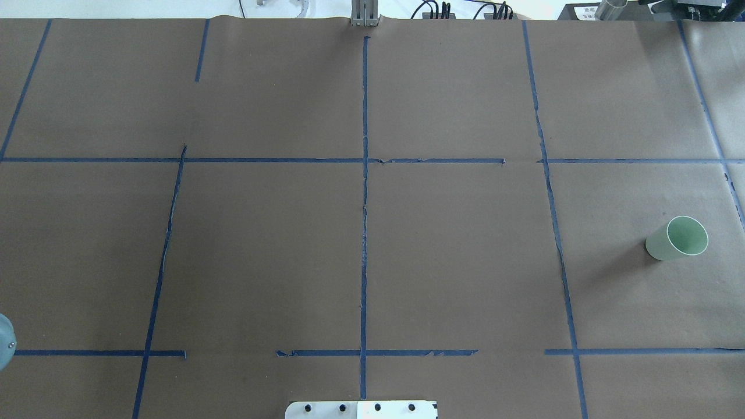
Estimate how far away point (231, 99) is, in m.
0.945
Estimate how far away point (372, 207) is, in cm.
85.9
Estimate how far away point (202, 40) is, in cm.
100.8
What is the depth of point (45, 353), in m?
0.750
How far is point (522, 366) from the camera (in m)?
0.751
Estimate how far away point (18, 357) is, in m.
0.741
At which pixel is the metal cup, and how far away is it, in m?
(608, 10), 1.076 m
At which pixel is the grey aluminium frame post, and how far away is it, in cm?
(364, 13), 99.4 cm
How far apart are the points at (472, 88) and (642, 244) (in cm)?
49.7
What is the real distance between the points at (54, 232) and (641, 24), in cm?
144.3
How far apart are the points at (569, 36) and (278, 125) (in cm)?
75.5
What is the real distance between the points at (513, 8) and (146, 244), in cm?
112.3
